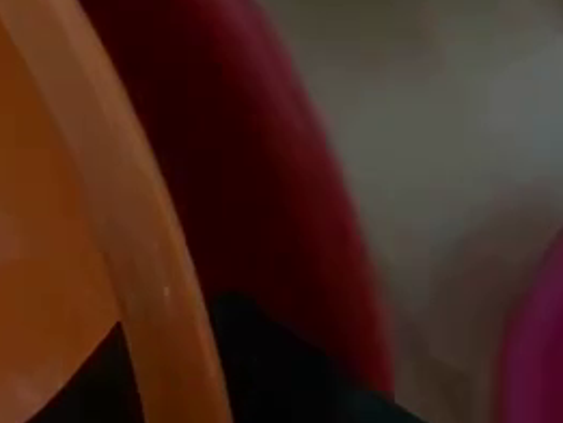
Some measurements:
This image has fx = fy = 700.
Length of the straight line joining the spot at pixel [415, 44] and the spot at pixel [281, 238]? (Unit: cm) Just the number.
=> 11.6
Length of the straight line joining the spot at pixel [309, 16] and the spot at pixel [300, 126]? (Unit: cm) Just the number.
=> 11.0
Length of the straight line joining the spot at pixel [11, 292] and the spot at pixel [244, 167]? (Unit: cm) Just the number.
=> 5.3
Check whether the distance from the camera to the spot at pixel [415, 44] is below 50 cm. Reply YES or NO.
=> YES
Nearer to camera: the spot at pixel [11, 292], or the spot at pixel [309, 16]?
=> spot at pixel [11, 292]
